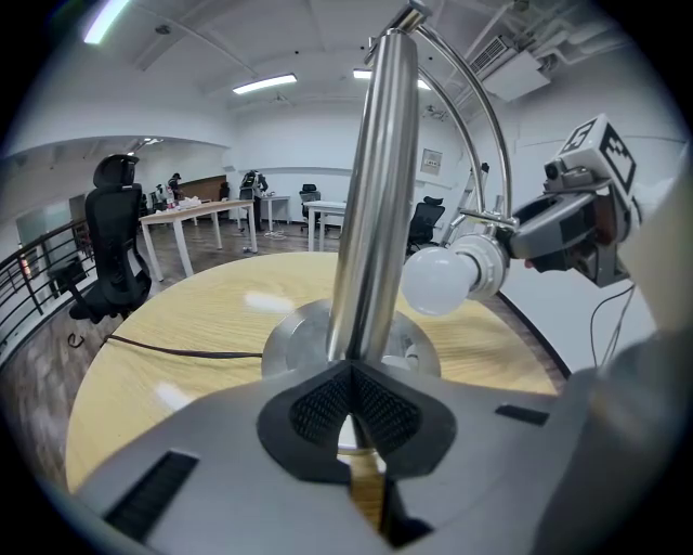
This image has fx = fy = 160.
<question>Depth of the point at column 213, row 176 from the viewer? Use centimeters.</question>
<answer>359 cm</answer>
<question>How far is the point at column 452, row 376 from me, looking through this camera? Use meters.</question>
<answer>0.14 m</answer>
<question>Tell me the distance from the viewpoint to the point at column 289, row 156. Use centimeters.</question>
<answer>328 cm</answer>
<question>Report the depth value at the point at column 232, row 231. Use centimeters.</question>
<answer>318 cm</answer>
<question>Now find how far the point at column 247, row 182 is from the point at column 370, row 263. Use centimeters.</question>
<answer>382 cm</answer>
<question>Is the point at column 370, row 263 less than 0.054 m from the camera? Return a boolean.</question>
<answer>False</answer>
